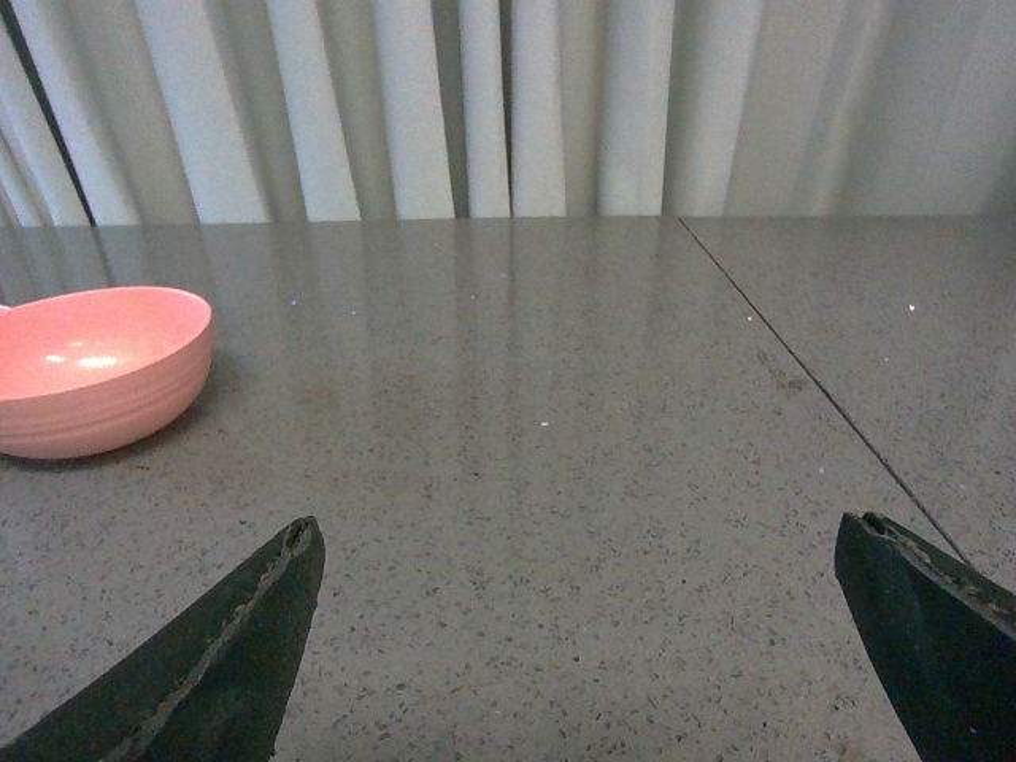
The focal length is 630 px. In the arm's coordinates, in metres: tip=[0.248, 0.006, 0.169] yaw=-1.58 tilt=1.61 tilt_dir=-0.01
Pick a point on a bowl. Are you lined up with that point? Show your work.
Bowl: pixel (80, 396)
Where the gripper would land if lowered straight down: below the picture
Gap right in the picture ≈ -0.201 m
Gap up in the picture ≈ 0.165 m
Picture right, in the arm's axes = (cos(yaw), sin(yaw)) = (cos(-1.58), sin(-1.58)) = (-0.009, -1.000)
Picture up, in the arm's axes = (-sin(yaw), cos(yaw)) = (1.000, -0.009)
Move = gap right · picture right + gap up · picture up = -0.201 · (-0.009, -1.000) + 0.165 · (1.000, -0.009) = (0.167, 0.200) m
Target = tip + move = (0.248, 0.006) + (0.167, 0.200) = (0.415, 0.206) m
Distance to move = √(0.167² + 0.200²) = 0.261 m
Lined up (within 0.02 m)? 0.261 ≥ 0.02, so no
